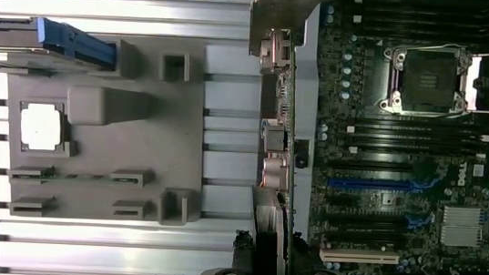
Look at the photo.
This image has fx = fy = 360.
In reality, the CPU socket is 8.2 cm wide.
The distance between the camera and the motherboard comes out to 39.7 cm.
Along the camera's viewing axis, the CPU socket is 38.7 cm out.
